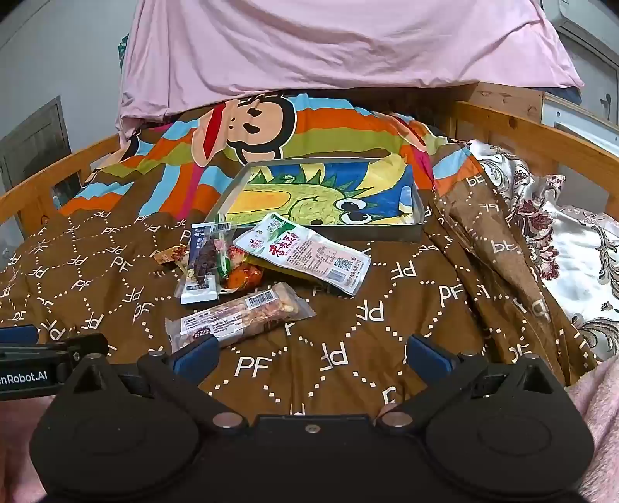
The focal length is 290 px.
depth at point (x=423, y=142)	24.9 inches.
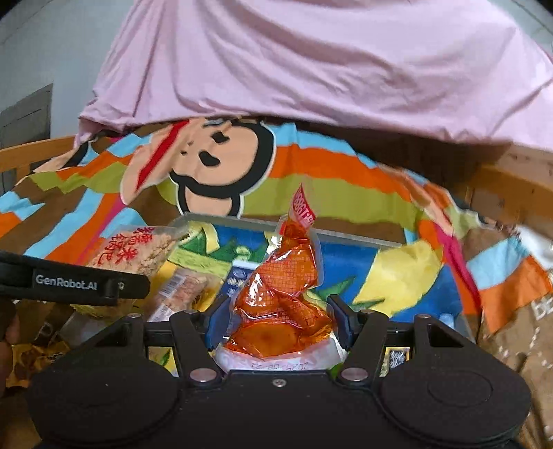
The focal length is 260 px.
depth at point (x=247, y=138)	19.2 inches.
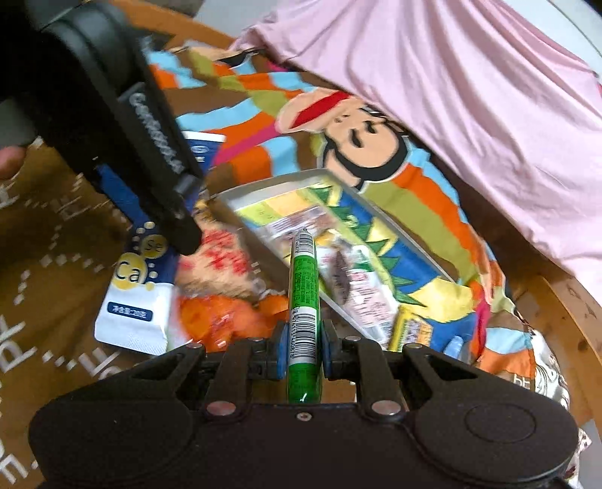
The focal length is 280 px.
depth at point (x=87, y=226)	6.8 inches.
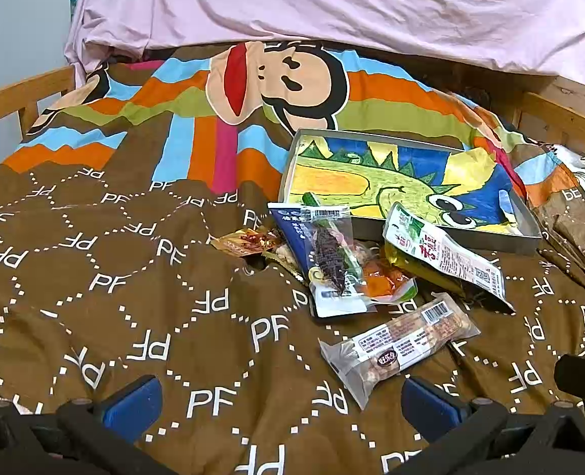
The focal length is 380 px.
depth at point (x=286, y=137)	25.2 inches.
